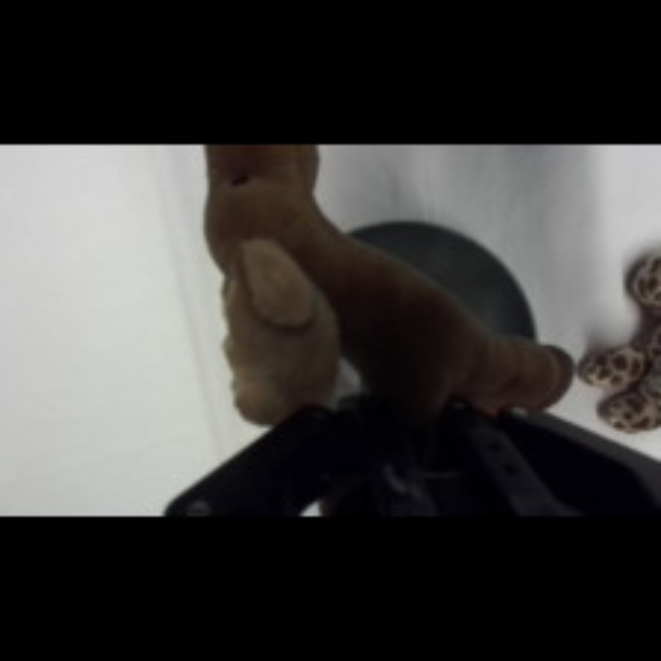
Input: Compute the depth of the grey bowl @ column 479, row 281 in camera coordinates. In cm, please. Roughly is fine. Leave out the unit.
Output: 22
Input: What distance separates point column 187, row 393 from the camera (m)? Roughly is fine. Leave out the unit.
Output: 0.31
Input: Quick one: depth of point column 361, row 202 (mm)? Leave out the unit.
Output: 274
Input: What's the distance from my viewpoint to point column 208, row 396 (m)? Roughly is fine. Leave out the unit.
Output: 0.31
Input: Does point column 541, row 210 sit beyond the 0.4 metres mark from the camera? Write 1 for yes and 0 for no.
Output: 0
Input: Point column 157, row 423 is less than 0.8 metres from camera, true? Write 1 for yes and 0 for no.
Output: 1
